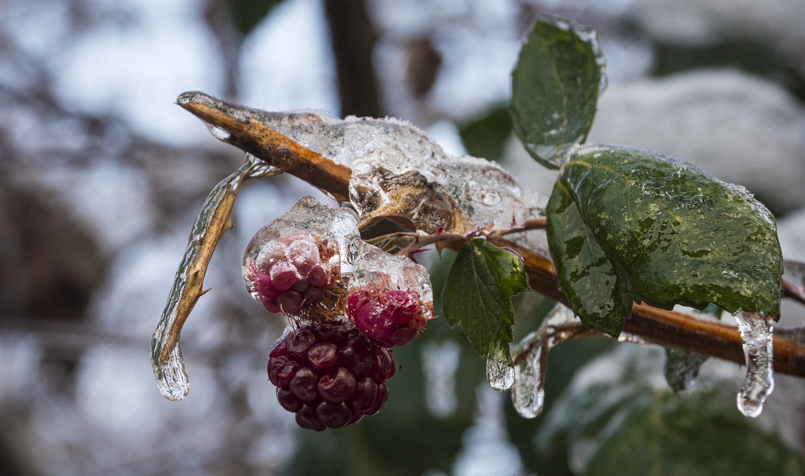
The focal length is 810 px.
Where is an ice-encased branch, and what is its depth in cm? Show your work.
Pixel: (194, 275)
Edge pixels: (160, 391), (250, 154)
Size in the image = √((250 − 160)² + (391 − 154)²) = 254 px
Actual size ≈ 3.3 cm
Distance from the camera = focal length × actual size / size in the image = 810 × 3.3 / 254 = 10.5 cm
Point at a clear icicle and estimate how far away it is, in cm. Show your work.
Pixel: (538, 360)
Edge pixels: (517, 413), (560, 303)
Size in the image = √((560 − 517)² + (413 − 303)²) = 118 px
Actual size ≈ 2.0 cm
Distance from the camera = focal length × actual size / size in the image = 810 × 2.0 / 118 = 13.7 cm
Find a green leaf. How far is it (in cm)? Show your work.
Pixel: (677, 229)
Edge pixels: (566, 165), (780, 292)
Size in the image = √((780 − 566)² + (292 − 165)²) = 249 px
Actual size ≈ 3.1 cm
Distance from the camera = focal length × actual size / size in the image = 810 × 3.1 / 249 = 10.1 cm
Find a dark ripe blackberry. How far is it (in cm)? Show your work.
Pixel: (329, 374)
Edge pixels: (268, 365), (387, 387)
Size in the image = √((387 − 268)² + (387 − 365)²) = 121 px
Actual size ≈ 1.7 cm
Distance from the camera = focal length × actual size / size in the image = 810 × 1.7 / 121 = 11.4 cm
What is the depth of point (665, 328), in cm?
12.0
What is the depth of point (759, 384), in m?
0.102
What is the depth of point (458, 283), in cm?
11.3
